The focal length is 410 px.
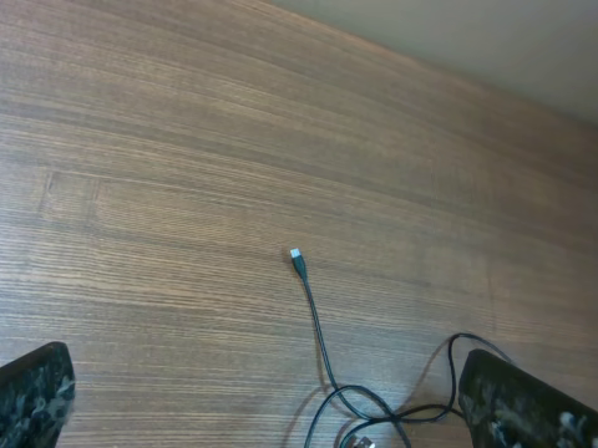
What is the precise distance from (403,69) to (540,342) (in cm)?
39.6

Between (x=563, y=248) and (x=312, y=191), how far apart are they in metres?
0.397

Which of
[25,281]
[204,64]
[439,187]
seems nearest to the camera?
[25,281]

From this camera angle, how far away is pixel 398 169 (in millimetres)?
502

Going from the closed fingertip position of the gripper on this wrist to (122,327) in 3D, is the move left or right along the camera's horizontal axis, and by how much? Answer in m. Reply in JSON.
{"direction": "left", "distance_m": 0.131}

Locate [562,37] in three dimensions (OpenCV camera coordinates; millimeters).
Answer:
(370, -262, 589)

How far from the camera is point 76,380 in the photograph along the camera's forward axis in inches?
11.12

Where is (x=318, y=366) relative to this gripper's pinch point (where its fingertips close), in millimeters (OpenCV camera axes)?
(24, 96, 273)

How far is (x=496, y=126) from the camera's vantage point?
2.053 ft

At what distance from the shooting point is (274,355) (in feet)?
1.162

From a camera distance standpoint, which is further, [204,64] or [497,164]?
[497,164]

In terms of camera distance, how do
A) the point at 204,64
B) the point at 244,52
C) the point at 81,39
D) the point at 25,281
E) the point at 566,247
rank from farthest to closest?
the point at 566,247 > the point at 244,52 > the point at 204,64 > the point at 81,39 > the point at 25,281

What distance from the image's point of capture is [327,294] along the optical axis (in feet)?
1.305

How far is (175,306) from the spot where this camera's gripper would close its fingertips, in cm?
25.8

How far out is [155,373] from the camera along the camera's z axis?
1.007 feet

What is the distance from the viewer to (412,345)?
0.421m

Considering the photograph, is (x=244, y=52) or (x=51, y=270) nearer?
(x=51, y=270)

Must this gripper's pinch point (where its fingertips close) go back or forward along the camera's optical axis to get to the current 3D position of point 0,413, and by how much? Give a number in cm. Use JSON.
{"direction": "back", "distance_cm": 2.8}

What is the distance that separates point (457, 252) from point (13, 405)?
19.28 inches

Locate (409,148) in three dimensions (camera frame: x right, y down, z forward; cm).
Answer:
(13.9, -9.6, 52.4)

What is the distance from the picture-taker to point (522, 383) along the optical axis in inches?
3.07

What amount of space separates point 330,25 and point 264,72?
0.154 m

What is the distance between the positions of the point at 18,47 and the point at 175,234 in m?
0.224

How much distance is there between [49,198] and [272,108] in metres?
0.244

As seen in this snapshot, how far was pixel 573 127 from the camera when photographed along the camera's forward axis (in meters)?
0.724

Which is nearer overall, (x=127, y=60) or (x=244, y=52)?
(x=127, y=60)

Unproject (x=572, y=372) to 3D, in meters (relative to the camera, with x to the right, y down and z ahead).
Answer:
(0.332, 0.181, 0.509)
